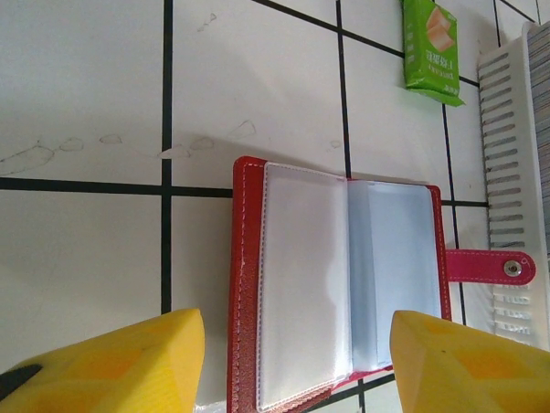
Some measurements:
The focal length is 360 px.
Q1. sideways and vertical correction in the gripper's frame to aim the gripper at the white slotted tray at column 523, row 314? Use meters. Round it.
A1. right 0.16 meters, then down 0.11 meters

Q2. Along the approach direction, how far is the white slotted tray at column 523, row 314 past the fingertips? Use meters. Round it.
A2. 0.11 meters

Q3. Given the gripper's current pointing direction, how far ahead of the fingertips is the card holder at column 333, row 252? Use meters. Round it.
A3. 0.07 meters

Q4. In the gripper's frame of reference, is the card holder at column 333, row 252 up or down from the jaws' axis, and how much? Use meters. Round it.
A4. down 0.03 meters

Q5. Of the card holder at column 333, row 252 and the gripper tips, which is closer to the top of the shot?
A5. the card holder at column 333, row 252

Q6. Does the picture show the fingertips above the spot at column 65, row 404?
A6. yes

